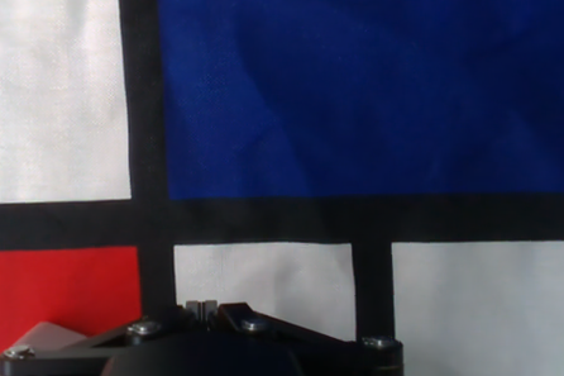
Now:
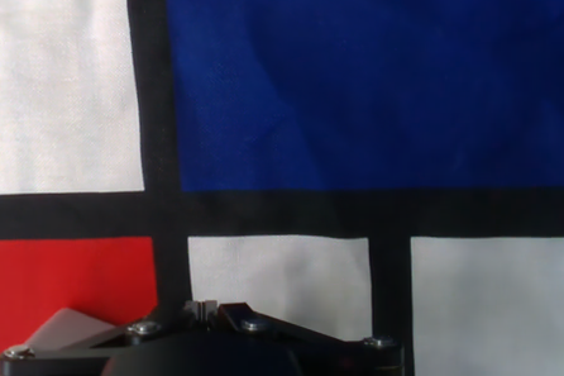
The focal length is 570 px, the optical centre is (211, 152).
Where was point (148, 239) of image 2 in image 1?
[133, 249]
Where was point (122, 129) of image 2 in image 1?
[110, 137]
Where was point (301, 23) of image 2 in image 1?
[287, 36]
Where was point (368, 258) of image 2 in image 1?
[352, 263]
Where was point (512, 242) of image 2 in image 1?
[487, 245]
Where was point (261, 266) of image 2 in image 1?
[247, 274]
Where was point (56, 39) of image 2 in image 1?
[47, 48]
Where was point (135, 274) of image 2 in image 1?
[119, 284]
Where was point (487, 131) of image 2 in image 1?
[460, 139]
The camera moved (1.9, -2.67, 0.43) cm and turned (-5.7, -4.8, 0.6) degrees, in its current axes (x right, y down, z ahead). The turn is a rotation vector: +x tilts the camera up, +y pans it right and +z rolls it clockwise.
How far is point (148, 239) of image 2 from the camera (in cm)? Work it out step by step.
Same point in image 1: (133, 249)
Lens distortion: small
Corrected for the turn = (133, 249) rotated by (5.7, 4.8, -0.6) degrees = (183, 191)
Disparity in y = 191 - 239 = -48 px
Pixels from centre = 191 - 152 = 39 px
Depth = (focal length * move down - pixels from centre * move ahead) / disparity = (570 * (-2.67) - 39 * 0.43) / (-48) = (-1521.9 - 16.77) / (-48) = -1538.67 / (-48) = 32.1 cm
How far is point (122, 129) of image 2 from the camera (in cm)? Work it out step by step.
Same point in image 1: (110, 137)
Lens distortion: small
Corrected for the turn = (110, 137) rotated by (5.7, 4.8, -0.6) degrees = (158, 81)
Disparity in y = 81 - 129 = -48 px
Pixels from centre = 81 - 152 = -71 px
Depth = (focal length * move down - pixels from centre * move ahead) / disparity = (570 * (-2.67) - (-71) * 0.43) / (-48) = (-1521.9 - (-30.53)) / (-48) = -1491.37 / (-48) = 31.1 cm
